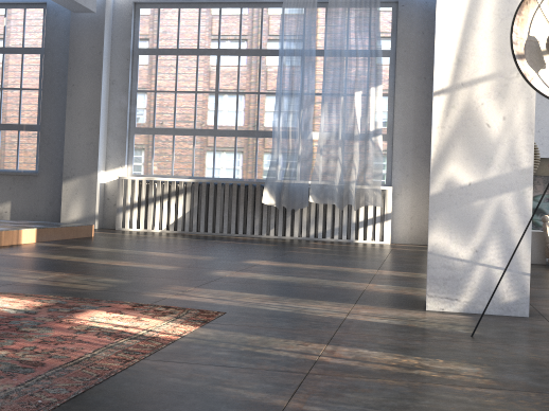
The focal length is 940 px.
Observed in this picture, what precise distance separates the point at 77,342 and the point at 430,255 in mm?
2565

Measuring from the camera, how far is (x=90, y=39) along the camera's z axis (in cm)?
1496

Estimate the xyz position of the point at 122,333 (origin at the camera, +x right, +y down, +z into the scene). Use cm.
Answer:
(-67, 56, 414)

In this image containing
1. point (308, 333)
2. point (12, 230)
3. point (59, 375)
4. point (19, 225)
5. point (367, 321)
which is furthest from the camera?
point (19, 225)

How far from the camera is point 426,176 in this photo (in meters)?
14.5

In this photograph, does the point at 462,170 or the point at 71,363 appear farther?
the point at 462,170

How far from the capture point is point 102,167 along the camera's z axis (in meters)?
15.2

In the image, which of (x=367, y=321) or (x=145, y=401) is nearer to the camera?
(x=145, y=401)

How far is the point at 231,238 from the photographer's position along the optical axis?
13.6 m

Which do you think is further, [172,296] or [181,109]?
[181,109]

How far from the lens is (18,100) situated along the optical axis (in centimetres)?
1550

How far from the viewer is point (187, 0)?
1508 cm

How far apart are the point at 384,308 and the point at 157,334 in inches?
74.6

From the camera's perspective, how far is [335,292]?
6.48m

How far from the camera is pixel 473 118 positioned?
5.66 metres

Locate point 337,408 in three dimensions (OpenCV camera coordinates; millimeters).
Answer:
(191, 620, 2925)

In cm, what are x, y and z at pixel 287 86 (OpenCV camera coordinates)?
(20, -187, 1472)

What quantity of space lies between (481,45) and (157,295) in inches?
97.6

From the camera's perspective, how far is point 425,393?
3.23 meters

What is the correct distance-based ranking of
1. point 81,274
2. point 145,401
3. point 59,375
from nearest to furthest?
point 145,401 < point 59,375 < point 81,274

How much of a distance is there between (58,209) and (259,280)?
29.4 feet

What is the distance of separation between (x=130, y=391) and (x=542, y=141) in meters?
12.2

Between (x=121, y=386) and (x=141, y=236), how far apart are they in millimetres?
10091
